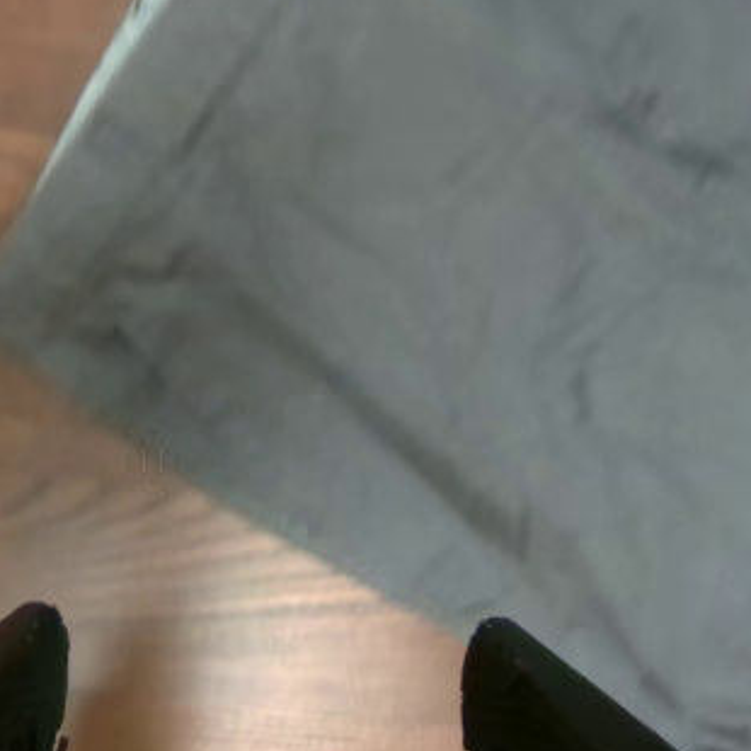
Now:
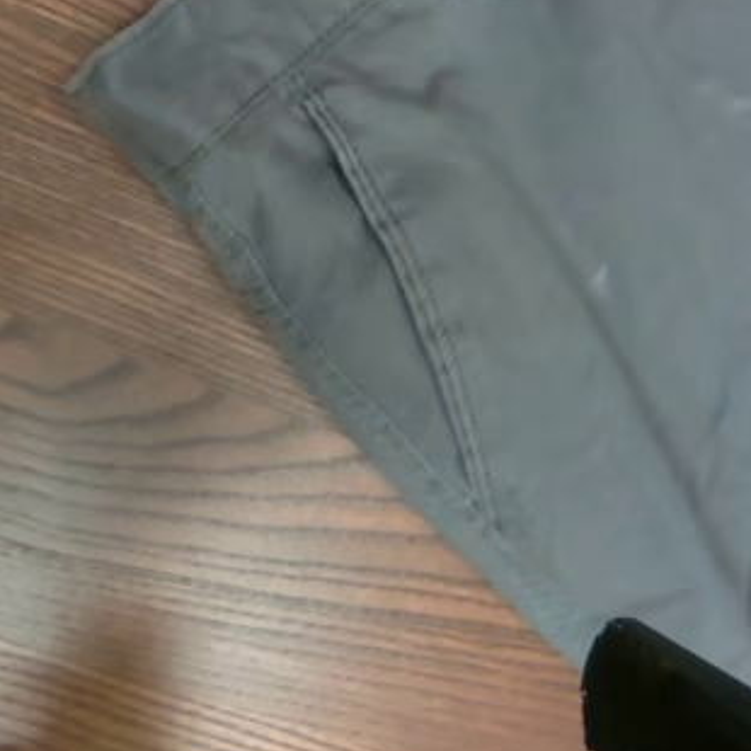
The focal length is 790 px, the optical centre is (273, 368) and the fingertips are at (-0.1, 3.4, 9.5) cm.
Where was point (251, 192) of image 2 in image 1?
[72, 362]
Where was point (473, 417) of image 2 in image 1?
[256, 466]
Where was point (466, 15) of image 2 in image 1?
[184, 213]
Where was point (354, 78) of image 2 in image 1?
[120, 272]
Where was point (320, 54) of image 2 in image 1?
[96, 264]
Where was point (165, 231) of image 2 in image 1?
[38, 393]
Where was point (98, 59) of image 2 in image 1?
out of view
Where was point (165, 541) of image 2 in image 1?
[112, 595]
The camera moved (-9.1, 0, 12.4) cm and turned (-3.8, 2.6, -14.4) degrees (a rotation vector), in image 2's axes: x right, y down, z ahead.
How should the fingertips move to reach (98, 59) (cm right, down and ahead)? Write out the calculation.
Same point in image 1: out of view, so can't triangulate
Depth ≈ 24.0 cm
Right of the camera = (x − centre x) × depth ÷ focal length = (98 − 273) × 24.0 ÷ 790 = -5.3 cm
Down from the camera = (y − centre y) × depth ÷ focal length = (59 − 368) × 24.0 ÷ 790 = -9.4 cm
Offset = (right, down, depth) − fingertips = (-5.3, -9.4, 24.0) − (-0.1, 3.4, 9.5) = (-5.2, -12.8, 14.5) cm
Between the fingers? no
